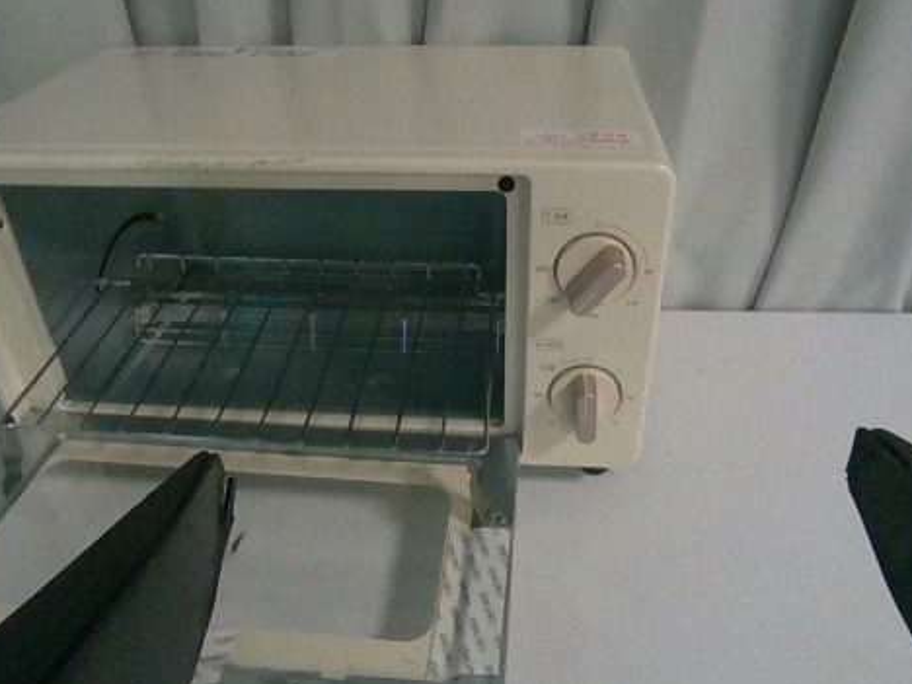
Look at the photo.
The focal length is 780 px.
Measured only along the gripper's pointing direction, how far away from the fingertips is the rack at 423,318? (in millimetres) 368 mm
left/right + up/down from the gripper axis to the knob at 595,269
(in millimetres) Right 59 mm, down 99 mm
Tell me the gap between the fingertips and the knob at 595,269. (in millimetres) 257 mm
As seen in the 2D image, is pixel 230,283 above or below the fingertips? Above
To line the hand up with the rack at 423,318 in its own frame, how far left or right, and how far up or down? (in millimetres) Left 23 mm, down 213 mm
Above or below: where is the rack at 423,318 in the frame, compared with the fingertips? Above
